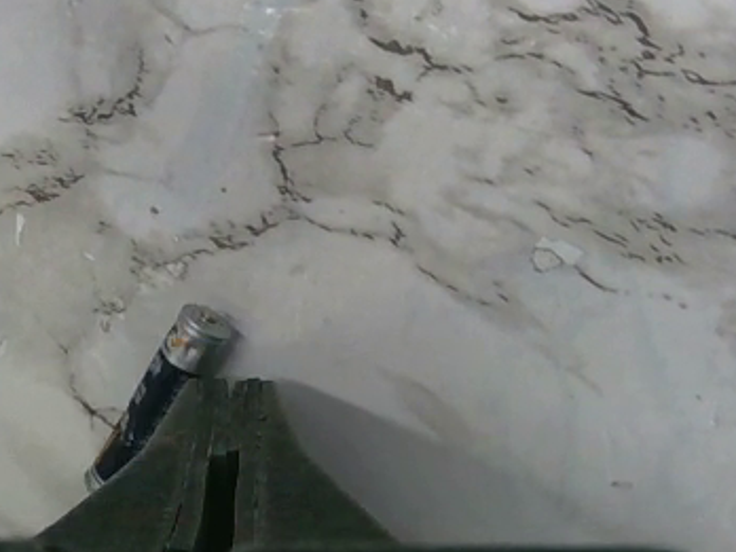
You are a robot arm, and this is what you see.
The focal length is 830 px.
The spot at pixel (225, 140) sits 5.8 inches from the camera.
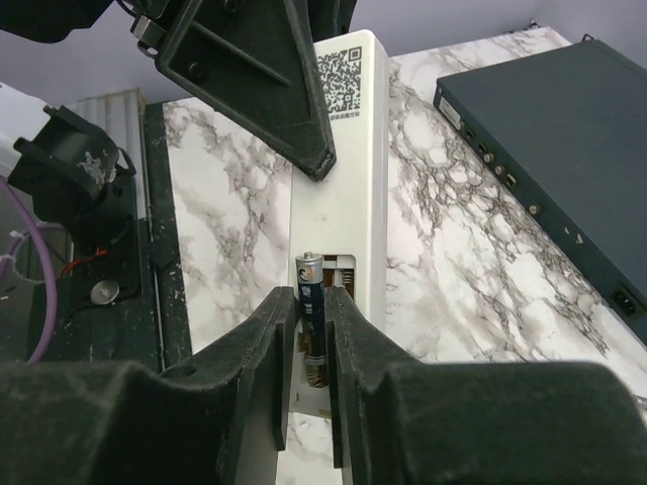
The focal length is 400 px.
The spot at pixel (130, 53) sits 23.5 inches from the camera.
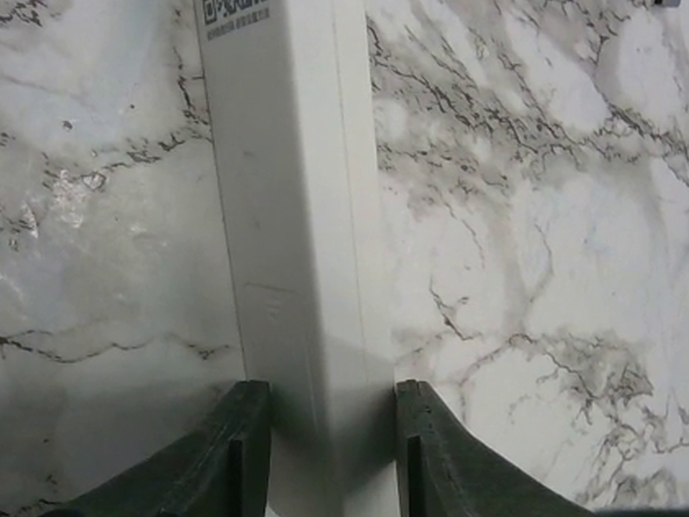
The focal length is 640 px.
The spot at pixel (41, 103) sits 4.9 inches from the camera.
